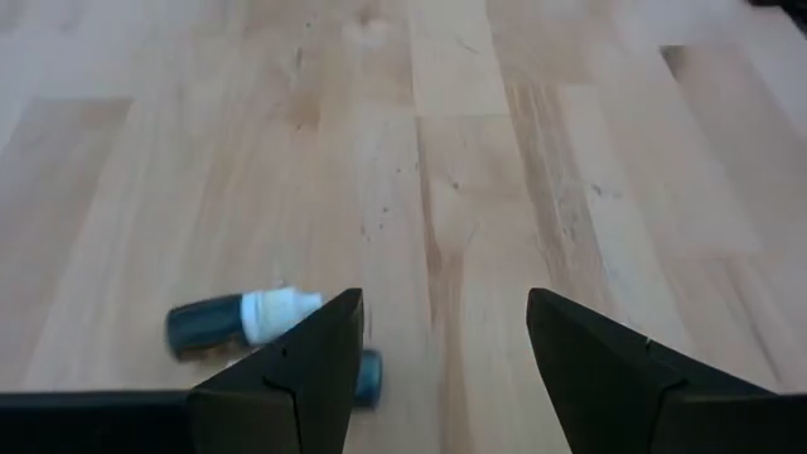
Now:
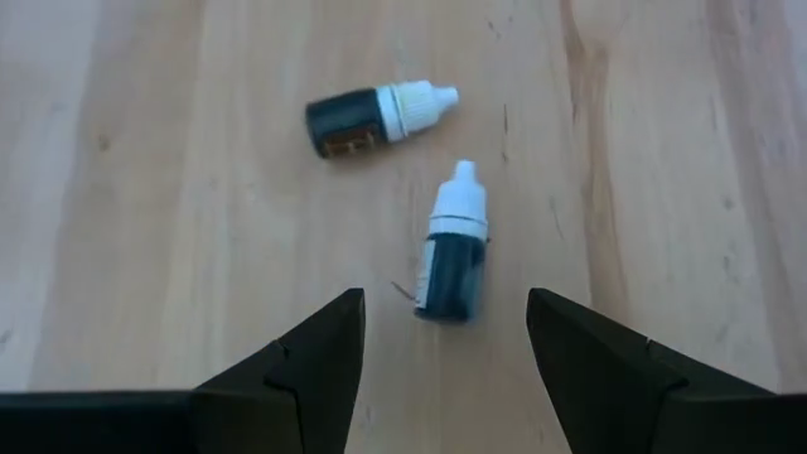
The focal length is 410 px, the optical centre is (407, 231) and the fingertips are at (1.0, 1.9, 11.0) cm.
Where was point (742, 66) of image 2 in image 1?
[568, 276]
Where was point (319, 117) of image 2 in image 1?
[179, 325]
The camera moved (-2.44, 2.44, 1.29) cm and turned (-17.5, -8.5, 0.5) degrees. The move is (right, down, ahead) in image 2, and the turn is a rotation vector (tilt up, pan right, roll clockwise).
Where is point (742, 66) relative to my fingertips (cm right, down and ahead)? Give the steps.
Match in image 1: (568, 276)
Lens distortion: small
Without the rotation = (568, 276) rotated by (17.5, 8.5, -0.5) degrees = (646, 146)
Parallax in x = 646 - 742 = -96 px
Pixels from centre = 646 - 407 = 239 px
Depth = (focal length × move right - pixels from centre × move ahead) / parallax = (410 × (-2.44) - 239 × 1.29) / (-96) = (-1000.4 - 308.31) / (-96) = -1308.71 / (-96) = 13.6 cm
Right of the camera ≈ 11.3 cm
Down from the camera ≈ -5.6 cm
Offset = (right, down, depth) - fingertips = (11.3, -5.6, 13.6) - (1.0, 1.9, 11.0) = (10.3, -7.5, 2.6) cm
Between the fingers? no
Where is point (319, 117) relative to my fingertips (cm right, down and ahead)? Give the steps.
Match in image 1: (179, 325)
Lens distortion: small
Without the rotation = (179, 325) rotated by (17.5, 8.5, -0.5) degrees = (257, 198)
Parallax in y = 198 - 117 = 81 px
Pixels from centre = 198 - 231 = -33 px
Depth = (focal length × move down - pixels from centre × move ahead) / parallax = (410 × 2.44 - (-33) × 1.29) / 81 = (1000.4 - (-42.57)) / 81 = 1042.97 / 81 = 12.9 cm
Right of the camera = (x - centre x) × depth / focal length = (319 - 407) × 12.9 / 410 = -2.8 cm
Down from the camera = (y - centre y) × depth / focal length = (117 - 231) × 12.9 / 410 = -3.6 cm
Offset = (right, down, depth) - fingertips = (-2.8, -3.6, 12.9) - (1.0, 1.9, 11.0) = (-3.8, -5.5, 1.9) cm
Between the fingers? no
